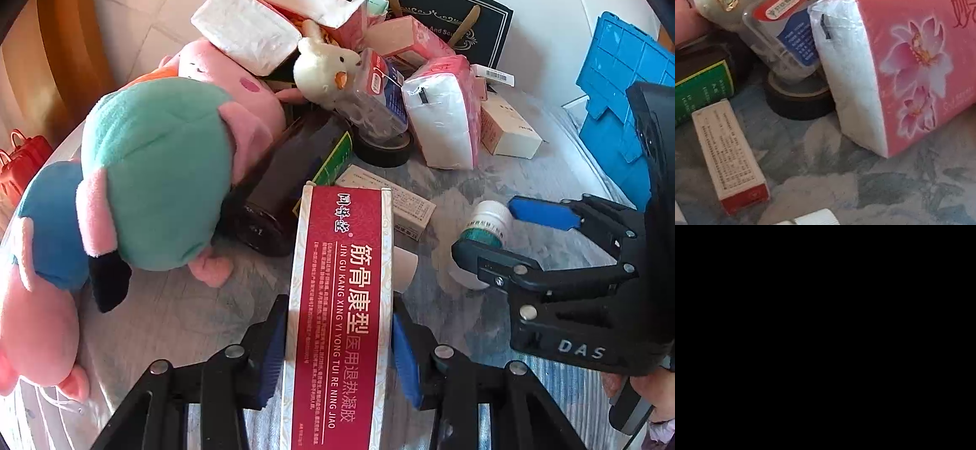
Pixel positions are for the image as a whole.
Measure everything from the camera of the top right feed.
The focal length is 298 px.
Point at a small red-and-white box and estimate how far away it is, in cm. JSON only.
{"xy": [733, 159], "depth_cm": 15.8}
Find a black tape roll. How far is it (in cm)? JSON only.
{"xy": [796, 100], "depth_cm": 18.5}
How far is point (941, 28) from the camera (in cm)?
13.5
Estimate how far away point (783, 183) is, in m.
0.167
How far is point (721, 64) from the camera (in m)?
0.177
